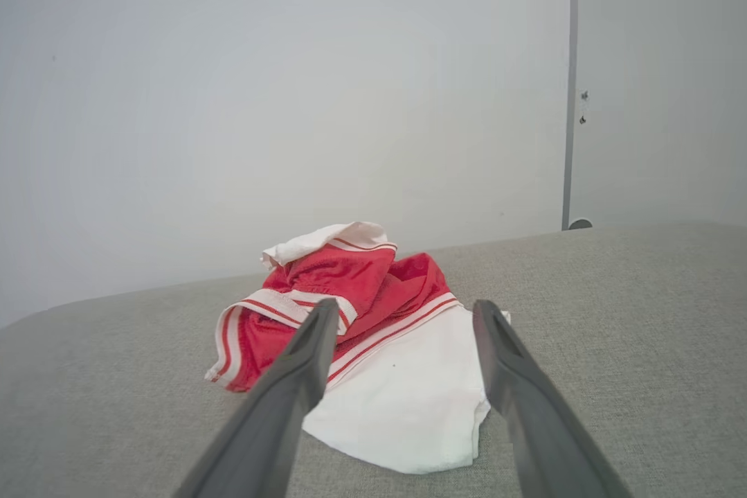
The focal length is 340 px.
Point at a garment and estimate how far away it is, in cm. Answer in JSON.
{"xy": [400, 411], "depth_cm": 21.6}
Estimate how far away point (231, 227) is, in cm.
58.0
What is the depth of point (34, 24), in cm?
44.8
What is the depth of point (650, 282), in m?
0.281
